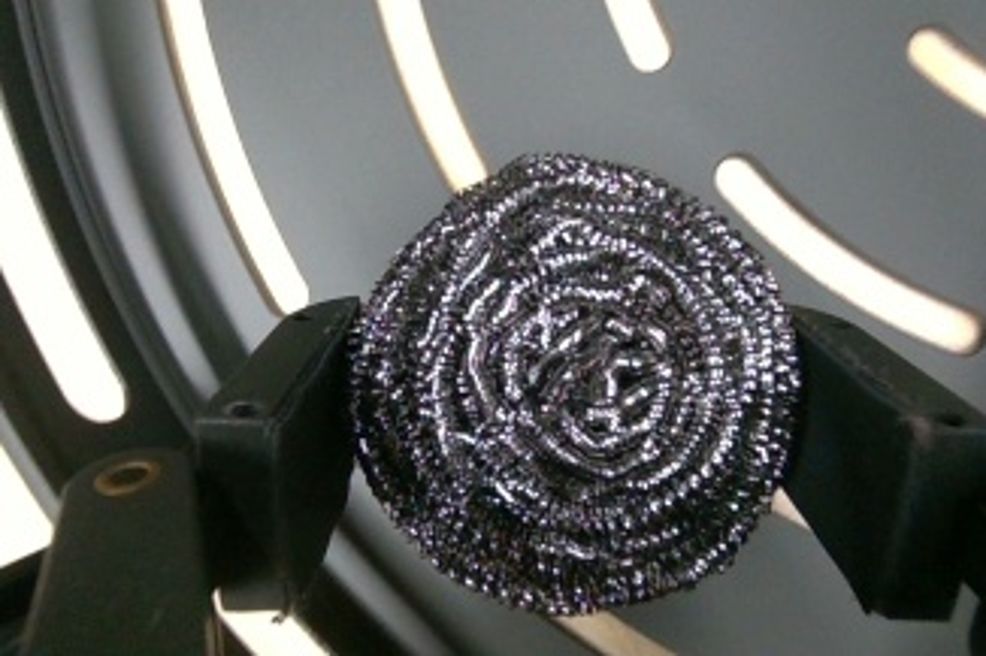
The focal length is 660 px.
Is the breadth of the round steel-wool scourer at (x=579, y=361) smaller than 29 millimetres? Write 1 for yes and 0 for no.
0
